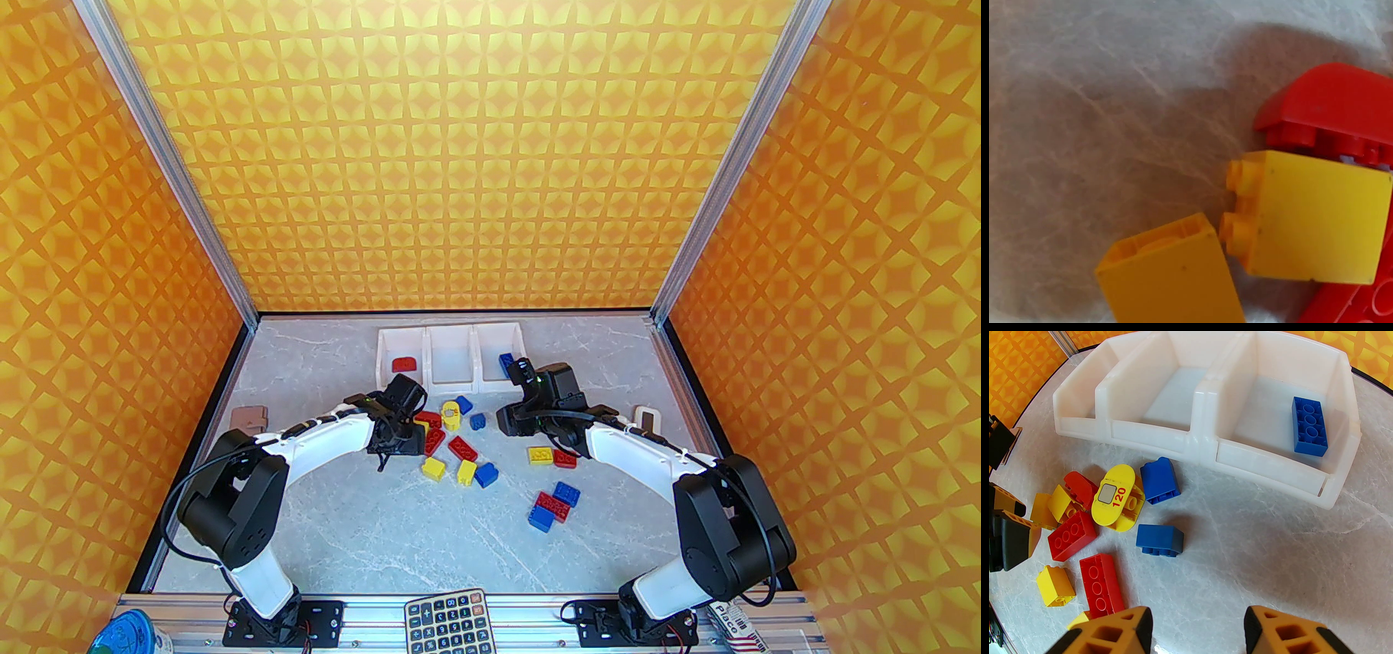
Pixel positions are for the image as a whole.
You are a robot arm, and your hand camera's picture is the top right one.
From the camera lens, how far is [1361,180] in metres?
0.089

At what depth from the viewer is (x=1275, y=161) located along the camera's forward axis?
89mm

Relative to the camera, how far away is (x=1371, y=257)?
90mm

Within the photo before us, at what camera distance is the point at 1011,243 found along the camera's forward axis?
0.115 m

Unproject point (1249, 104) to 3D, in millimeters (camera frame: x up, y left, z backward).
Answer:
(19, -19, -120)

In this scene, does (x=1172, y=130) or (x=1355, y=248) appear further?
(x=1172, y=130)

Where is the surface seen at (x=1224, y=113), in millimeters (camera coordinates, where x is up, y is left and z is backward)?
(16, -11, -119)

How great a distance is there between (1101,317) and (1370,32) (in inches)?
5.72

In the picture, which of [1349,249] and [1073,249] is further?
[1073,249]

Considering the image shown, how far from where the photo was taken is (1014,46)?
115mm

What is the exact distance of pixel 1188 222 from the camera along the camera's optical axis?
0.345 feet

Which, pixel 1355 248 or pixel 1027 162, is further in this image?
pixel 1027 162

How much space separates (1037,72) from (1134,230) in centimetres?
6.4

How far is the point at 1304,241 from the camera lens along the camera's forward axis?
8.9 centimetres

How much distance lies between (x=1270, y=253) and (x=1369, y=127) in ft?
0.140

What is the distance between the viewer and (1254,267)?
89 millimetres
